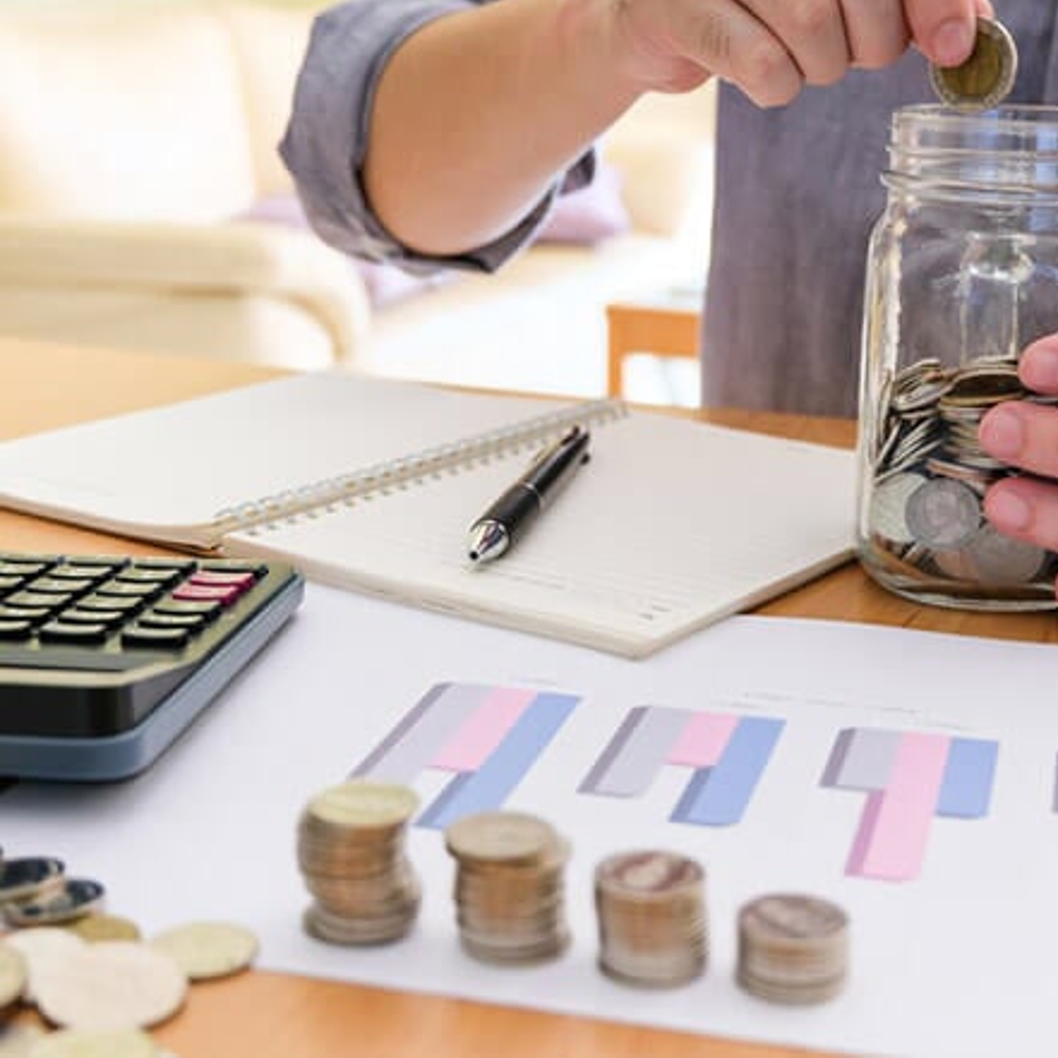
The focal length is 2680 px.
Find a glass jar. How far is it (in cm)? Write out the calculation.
Pixel: (970, 327)
Endpoints: (912, 596), (1037, 106)
Size in the image = √((1037 − 912)² + (596 − 106)²) = 506 px
Actual size ≈ 13.3 cm
Distance from the camera = focal length × actual size / size in the image = 2680 × 13.3 / 506 = 70.4 cm
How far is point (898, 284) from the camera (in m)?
0.72
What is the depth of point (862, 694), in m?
0.64
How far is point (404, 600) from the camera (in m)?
0.70
